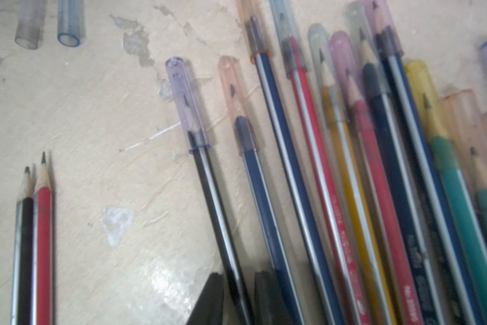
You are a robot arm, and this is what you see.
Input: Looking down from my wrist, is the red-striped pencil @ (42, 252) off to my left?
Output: Yes
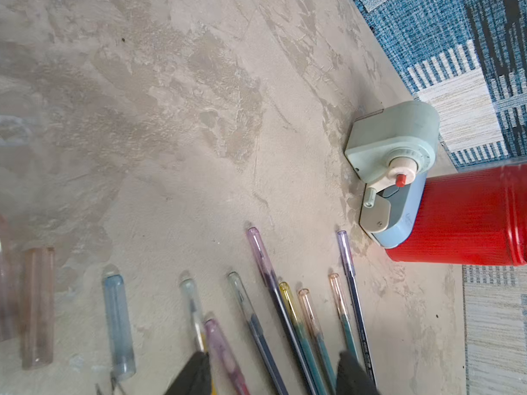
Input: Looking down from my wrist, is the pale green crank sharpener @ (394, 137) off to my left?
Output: No
